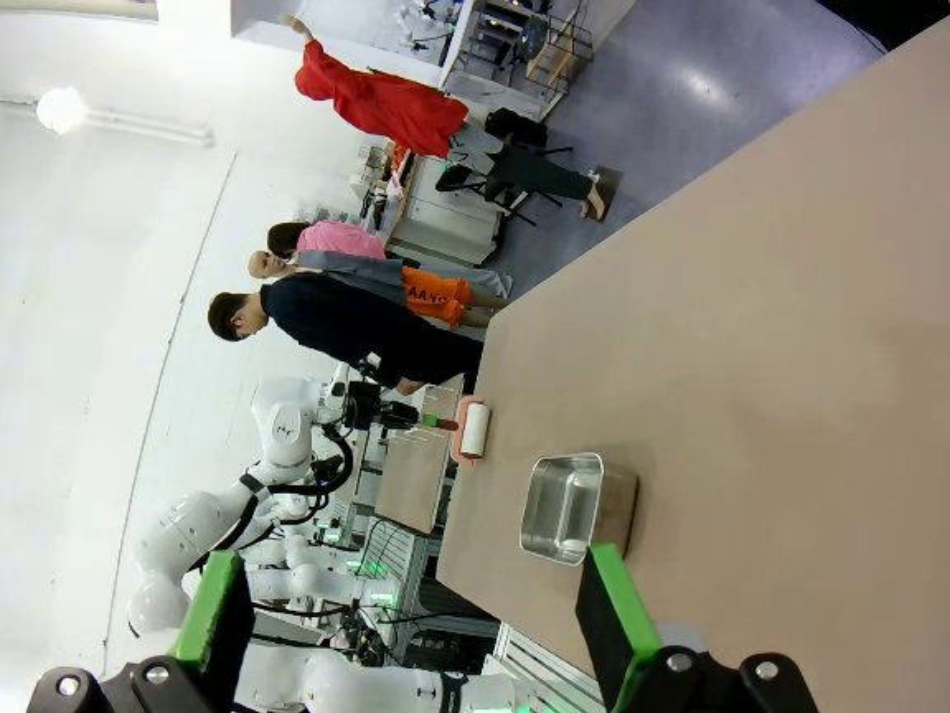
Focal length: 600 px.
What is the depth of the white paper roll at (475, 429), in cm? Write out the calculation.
Real size ≈ 10.6 cm
Endpoints: (471, 458), (479, 404)
Size in the image = √((479 − 471)² + (458 − 404)²) = 55 px
Depth = focal length × real size / size in the image = 600 × 10.6 / 55 = 115.6 cm
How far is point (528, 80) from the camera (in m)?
3.91
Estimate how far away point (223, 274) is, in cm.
522.5
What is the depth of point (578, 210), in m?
3.04
